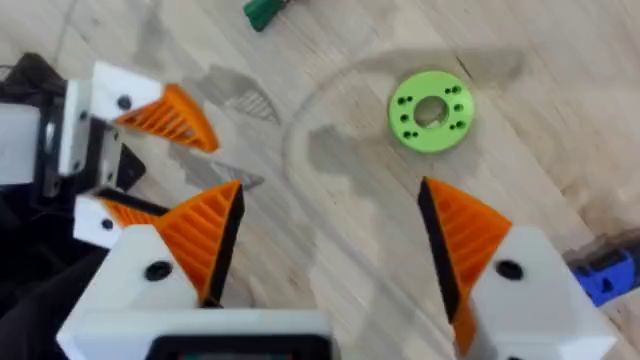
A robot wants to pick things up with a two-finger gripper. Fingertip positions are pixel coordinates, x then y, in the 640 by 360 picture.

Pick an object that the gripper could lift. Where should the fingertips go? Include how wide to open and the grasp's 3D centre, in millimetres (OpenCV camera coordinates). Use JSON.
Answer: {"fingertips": [[397, 148], [428, 111]], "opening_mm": 54, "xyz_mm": [101, -51, 420]}

